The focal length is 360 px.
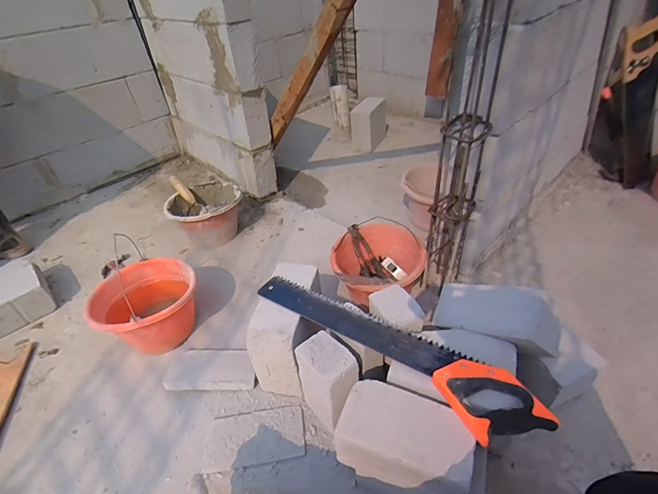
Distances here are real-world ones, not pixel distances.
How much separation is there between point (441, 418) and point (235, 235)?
95.5 centimetres

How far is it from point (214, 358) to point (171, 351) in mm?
144

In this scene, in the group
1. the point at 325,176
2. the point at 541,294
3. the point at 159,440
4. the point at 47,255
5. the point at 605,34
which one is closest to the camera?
the point at 541,294

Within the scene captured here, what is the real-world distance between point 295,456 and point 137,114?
1596 mm

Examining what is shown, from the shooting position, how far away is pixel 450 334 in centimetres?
67.6

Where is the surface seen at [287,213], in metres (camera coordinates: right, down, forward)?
(-0.161, -0.129, 1.384)

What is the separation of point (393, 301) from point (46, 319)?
1004 millimetres

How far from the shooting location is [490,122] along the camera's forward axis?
770 mm

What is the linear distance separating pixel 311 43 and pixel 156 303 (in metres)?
0.839

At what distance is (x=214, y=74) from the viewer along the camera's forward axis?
1.285 metres

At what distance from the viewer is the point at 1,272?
3.428 feet

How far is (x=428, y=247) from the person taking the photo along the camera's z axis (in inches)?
36.69

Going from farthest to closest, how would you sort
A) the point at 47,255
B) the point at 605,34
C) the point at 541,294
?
the point at 47,255 > the point at 605,34 > the point at 541,294

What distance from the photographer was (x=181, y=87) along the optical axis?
1.515 m

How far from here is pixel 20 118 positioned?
135.6 cm

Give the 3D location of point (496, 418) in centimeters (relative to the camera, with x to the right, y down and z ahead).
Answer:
(24.4, 25.0, 52.4)

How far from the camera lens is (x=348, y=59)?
233.8 cm

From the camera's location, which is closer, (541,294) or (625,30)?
(541,294)

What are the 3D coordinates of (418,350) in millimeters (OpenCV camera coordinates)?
(158, 182, 637)

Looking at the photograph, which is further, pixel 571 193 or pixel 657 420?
pixel 571 193

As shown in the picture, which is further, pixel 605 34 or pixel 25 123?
pixel 25 123

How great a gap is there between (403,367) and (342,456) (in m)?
0.172

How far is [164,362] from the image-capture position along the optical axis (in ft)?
2.911
